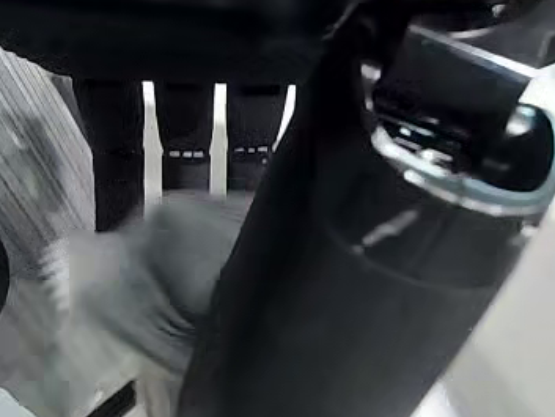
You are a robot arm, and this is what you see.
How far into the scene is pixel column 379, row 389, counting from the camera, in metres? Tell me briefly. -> The camera is separated from pixel column 379, row 389 by 0.075 metres.
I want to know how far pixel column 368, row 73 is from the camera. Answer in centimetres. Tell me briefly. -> Pixel column 368, row 73 lies at roughly 6.0 centimetres from the camera.
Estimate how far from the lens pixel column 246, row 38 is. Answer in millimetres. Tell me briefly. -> From where the picture was taken, pixel column 246, row 38 is about 68 millimetres away.
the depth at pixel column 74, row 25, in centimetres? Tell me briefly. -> Pixel column 74, row 25 has a depth from the camera of 6.3 centimetres.
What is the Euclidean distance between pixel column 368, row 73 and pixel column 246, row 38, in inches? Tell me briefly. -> The estimated distance from pixel column 246, row 38 to pixel column 368, row 73 is 0.8 inches.
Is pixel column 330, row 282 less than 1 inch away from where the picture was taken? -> No.
